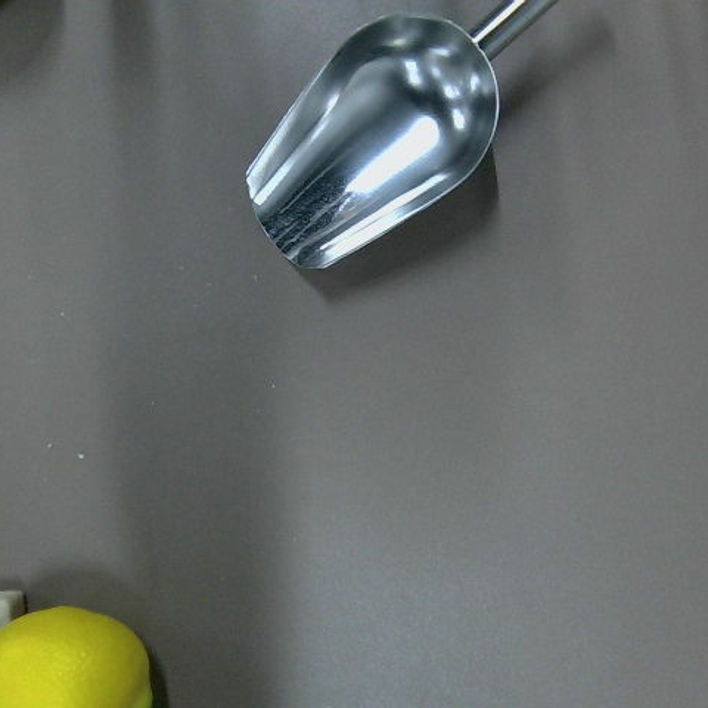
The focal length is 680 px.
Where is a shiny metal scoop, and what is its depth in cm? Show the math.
Pixel: (393, 124)
Opposite edges: (337, 55), (469, 172)
Apparent span = sqrt((469 - 337)**2 + (172 - 55)**2) = 176 px
Actual span ~ 9.4 cm
Distance = focal length * actual span / apparent span = 680 * 9.4 / 176 = 36.3 cm
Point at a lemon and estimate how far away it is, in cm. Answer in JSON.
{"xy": [58, 657], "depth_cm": 33.5}
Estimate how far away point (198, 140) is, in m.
0.401
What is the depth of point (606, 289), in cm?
38.1
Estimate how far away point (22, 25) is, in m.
0.412
